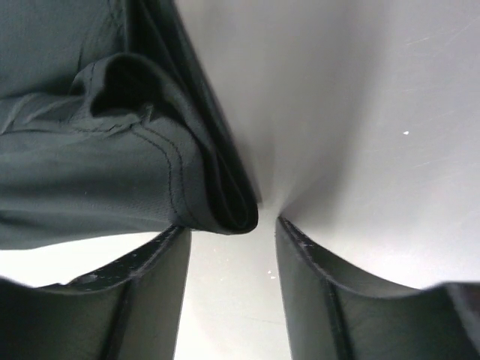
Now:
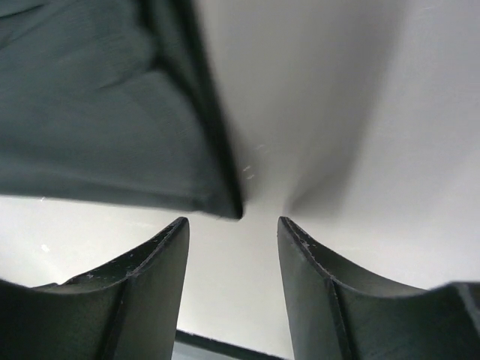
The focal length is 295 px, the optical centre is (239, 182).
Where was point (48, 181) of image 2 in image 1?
hidden
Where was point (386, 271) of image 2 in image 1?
hidden
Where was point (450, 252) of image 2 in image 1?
hidden
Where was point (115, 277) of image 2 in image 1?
on the gripper
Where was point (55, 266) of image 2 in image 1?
hidden
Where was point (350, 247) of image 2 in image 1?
hidden
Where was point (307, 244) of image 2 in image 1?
on the gripper
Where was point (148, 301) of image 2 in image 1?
on the gripper
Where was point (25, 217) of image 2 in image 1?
hidden
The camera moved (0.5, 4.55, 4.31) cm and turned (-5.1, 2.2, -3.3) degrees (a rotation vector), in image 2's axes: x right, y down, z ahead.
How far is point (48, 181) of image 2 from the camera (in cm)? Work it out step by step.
Same point in image 1: hidden, so can't triangulate
Depth ~ 18.8 cm
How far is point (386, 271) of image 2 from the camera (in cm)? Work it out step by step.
Same point in image 1: hidden, so can't triangulate
Depth ~ 16.3 cm
